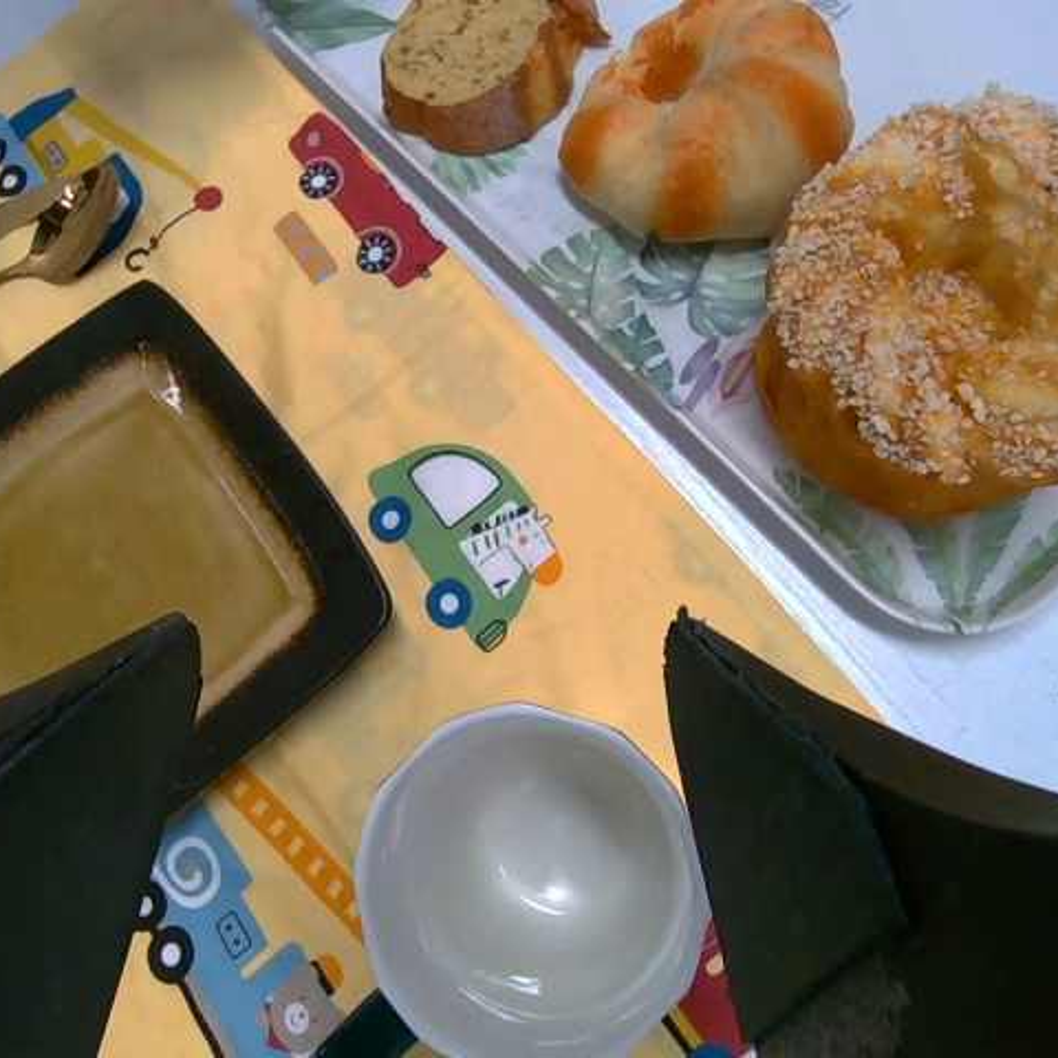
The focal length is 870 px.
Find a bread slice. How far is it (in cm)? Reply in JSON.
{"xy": [474, 71], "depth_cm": 36.4}
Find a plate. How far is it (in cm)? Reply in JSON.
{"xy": [117, 486], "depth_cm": 36.6}
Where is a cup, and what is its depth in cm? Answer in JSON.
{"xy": [527, 876], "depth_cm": 29.8}
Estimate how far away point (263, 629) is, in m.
0.338
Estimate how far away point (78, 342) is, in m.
0.369
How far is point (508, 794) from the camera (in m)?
0.293
